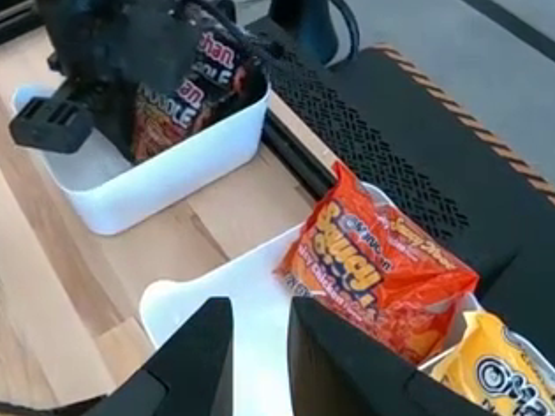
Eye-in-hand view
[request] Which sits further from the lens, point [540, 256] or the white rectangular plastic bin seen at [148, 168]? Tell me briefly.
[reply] Point [540, 256] is deeper.
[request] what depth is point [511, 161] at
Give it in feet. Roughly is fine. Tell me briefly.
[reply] Maybe 5 feet.
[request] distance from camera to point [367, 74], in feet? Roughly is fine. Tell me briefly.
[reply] The depth is 6 feet.
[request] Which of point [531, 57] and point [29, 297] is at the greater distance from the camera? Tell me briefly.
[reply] I think point [531, 57].
